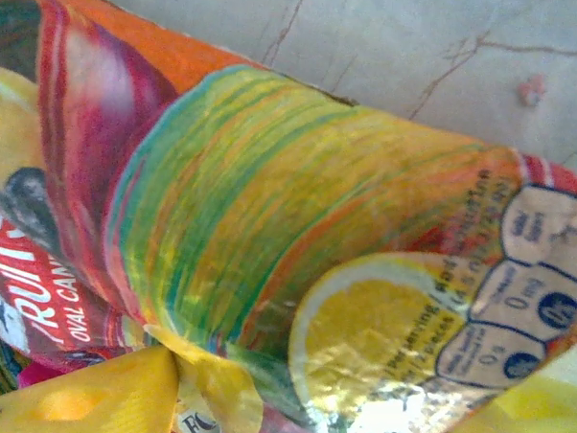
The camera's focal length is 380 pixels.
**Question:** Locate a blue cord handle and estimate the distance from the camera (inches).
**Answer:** no blue cord handle visible

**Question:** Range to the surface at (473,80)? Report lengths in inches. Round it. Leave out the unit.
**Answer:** 2

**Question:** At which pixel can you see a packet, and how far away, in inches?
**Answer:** (303,222), 2 inches

